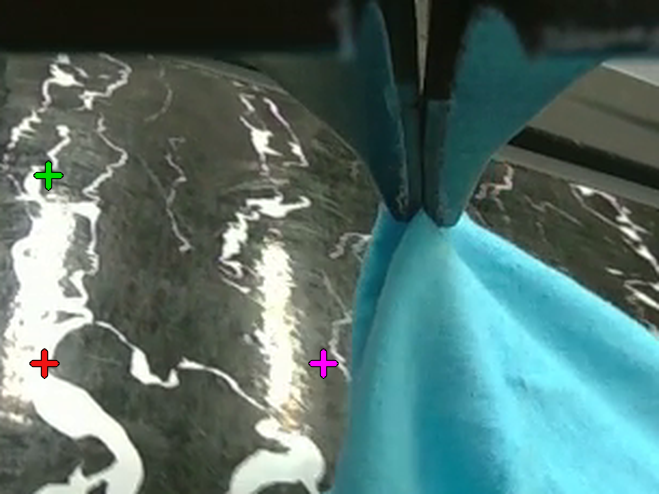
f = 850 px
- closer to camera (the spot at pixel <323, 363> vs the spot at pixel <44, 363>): The spot at pixel <44, 363>
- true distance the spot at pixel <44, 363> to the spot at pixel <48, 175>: 2.8 in
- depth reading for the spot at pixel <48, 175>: 9.5 in
